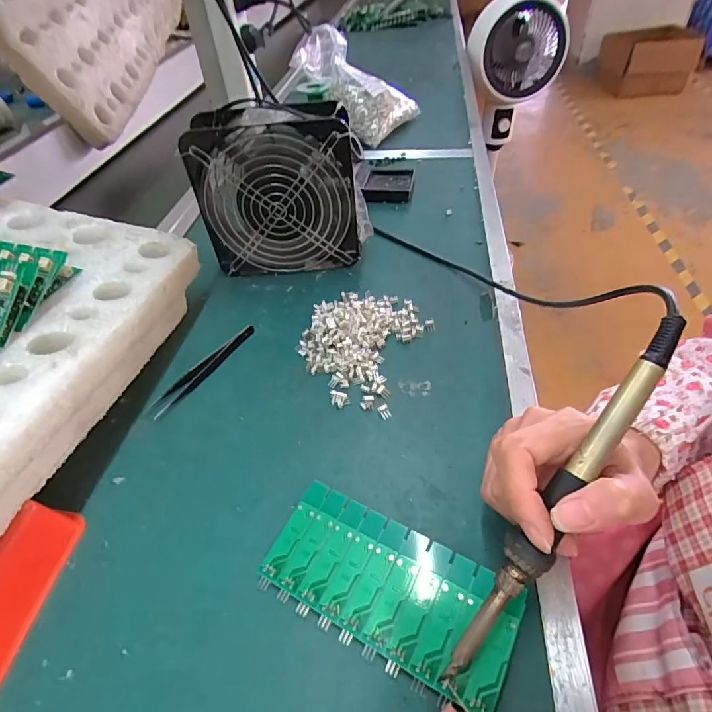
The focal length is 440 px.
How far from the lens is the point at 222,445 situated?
33.1cm

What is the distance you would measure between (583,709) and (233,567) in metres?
0.197

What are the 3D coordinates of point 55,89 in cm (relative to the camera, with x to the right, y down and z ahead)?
(-41.2, -36.5, 59.8)

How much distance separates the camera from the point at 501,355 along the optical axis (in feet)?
1.225

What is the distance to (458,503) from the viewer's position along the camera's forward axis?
0.285 metres

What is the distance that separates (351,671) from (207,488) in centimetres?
14.8

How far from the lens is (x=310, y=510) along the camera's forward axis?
27.7 cm

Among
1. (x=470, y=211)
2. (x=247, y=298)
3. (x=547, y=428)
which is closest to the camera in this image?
(x=547, y=428)

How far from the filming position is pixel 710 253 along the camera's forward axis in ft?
5.513

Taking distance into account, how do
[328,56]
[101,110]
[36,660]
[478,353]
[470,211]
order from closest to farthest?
[36,660] → [478,353] → [470,211] → [101,110] → [328,56]

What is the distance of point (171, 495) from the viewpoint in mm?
304

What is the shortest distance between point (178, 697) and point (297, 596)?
7.4 cm

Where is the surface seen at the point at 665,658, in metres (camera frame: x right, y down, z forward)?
(0.204, 0.199, 0.287)

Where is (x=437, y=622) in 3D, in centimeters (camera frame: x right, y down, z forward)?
(4.3, 14.1, 23.2)

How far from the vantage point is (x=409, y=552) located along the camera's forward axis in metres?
0.254

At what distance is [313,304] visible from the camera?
0.432 m

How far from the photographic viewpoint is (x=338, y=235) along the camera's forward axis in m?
0.450

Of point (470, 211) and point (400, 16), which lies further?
point (400, 16)

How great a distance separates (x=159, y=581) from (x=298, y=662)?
0.097 metres

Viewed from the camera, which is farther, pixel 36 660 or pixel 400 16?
pixel 400 16

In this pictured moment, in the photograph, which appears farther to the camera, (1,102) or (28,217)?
(1,102)

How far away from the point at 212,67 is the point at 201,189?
0.888 feet

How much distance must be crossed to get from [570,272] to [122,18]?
163.0 centimetres
